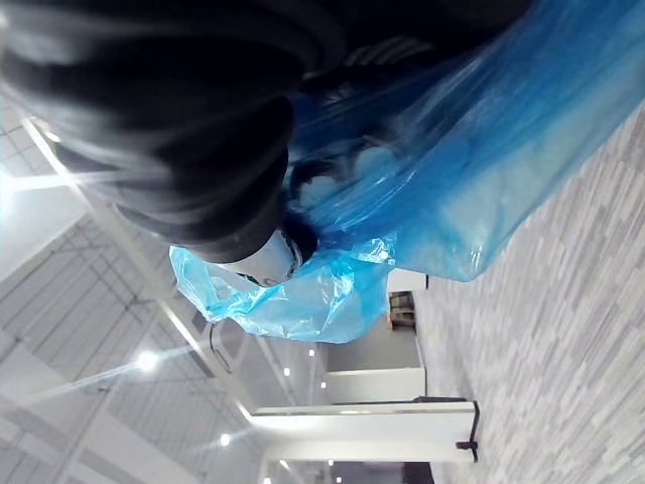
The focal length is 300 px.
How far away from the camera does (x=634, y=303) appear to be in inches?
37.38

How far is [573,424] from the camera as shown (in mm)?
1323

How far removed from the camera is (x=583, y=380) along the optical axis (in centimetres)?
123.3

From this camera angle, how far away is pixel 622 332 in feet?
3.318

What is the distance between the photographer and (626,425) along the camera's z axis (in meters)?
1.025

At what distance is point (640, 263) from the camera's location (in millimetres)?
910

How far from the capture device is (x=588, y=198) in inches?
43.12

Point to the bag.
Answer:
[303, 303]

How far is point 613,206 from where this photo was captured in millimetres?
985

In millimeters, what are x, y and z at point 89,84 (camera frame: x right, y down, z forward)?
(-105, -79, 141)
